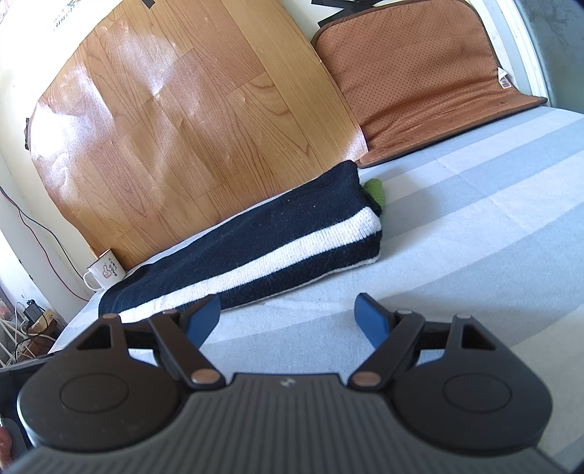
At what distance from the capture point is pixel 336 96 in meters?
0.387

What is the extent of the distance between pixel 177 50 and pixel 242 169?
269 millimetres

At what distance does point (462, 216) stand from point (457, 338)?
0.150 m

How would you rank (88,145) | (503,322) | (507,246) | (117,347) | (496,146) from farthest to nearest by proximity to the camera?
(88,145), (496,146), (507,246), (503,322), (117,347)

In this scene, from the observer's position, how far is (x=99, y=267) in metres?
0.555

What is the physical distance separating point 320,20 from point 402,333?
0.479 metres

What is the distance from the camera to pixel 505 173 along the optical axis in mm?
188

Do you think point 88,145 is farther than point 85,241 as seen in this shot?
No

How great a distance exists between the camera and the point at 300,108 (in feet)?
1.321

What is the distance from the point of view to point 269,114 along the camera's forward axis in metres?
0.414

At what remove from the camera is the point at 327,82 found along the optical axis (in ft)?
1.236

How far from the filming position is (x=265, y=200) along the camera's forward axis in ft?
1.663

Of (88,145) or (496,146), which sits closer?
(496,146)

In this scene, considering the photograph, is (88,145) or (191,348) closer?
(191,348)

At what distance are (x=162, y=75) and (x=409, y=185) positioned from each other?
1.513 ft

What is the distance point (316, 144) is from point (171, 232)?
1.209 feet

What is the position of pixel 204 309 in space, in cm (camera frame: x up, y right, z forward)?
(-2.9, -3.8, 10.8)

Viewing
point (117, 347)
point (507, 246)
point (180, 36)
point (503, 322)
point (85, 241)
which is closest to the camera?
point (117, 347)

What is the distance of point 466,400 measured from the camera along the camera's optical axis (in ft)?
0.143

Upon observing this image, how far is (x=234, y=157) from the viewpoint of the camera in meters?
0.465

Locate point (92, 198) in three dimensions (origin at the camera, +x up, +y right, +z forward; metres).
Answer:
(0.108, -0.501, 0.525)

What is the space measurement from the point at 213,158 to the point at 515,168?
18.49 inches

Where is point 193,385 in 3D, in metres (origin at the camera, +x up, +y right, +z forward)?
(-0.035, -0.024, 0.055)
